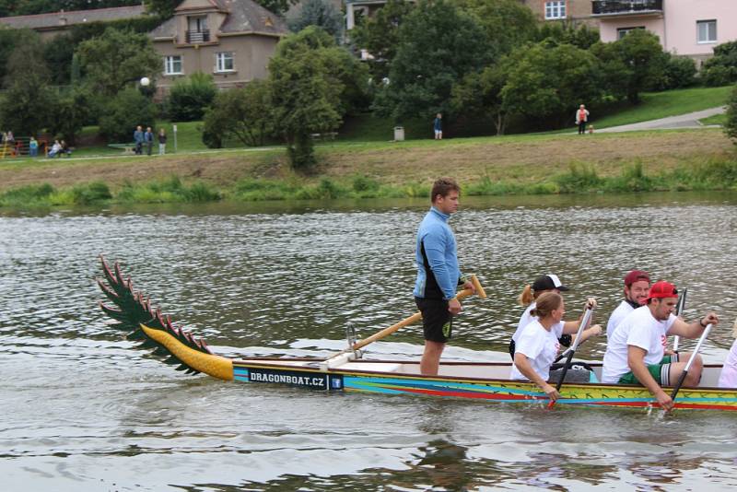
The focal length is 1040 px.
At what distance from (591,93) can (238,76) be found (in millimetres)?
31199

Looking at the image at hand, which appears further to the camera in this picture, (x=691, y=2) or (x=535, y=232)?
(x=691, y=2)

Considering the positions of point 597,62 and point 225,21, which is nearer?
point 597,62

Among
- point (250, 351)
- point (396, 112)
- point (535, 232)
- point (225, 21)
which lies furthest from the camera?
point (225, 21)

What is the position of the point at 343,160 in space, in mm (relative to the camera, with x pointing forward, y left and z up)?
(47938, 1168, 3929)

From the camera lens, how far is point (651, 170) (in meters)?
40.1

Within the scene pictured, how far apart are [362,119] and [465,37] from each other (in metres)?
9.03

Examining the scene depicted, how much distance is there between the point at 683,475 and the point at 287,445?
3.84m

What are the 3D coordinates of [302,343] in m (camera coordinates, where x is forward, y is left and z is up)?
(15.29, 0.97, -1.43)

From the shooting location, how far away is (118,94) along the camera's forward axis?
66062 millimetres

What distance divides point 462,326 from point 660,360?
5.62 meters

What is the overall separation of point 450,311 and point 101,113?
57.3 m

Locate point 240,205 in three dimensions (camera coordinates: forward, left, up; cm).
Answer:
(4369, 536, 172)

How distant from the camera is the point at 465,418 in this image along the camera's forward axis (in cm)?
1113

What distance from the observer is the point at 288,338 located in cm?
1568

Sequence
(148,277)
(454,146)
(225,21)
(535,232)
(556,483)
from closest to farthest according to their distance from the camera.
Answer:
(556,483), (148,277), (535,232), (454,146), (225,21)

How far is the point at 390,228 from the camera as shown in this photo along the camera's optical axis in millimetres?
31359

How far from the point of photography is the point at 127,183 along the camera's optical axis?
48719 millimetres

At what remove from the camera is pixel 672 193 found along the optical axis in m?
38.2

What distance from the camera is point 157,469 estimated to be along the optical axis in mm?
9953

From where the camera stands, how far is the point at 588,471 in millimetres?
9414

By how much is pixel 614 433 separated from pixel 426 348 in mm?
2403

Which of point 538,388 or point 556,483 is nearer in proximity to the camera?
point 556,483
